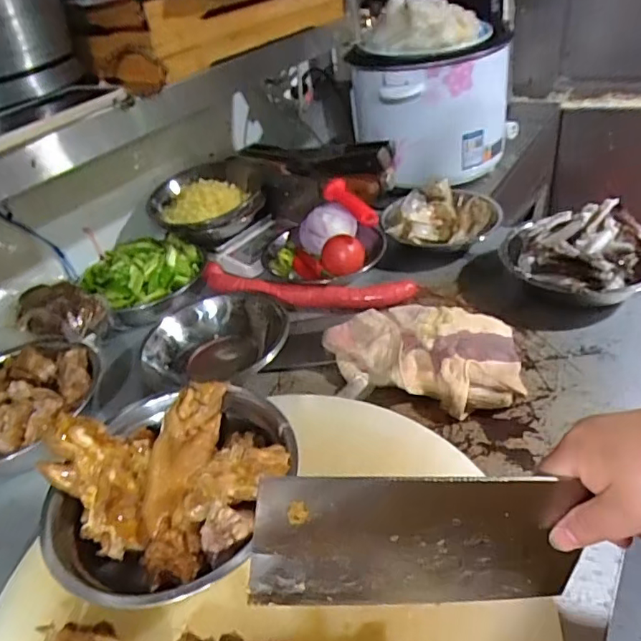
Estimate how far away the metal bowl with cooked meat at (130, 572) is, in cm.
43.7
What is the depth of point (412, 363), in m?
0.580
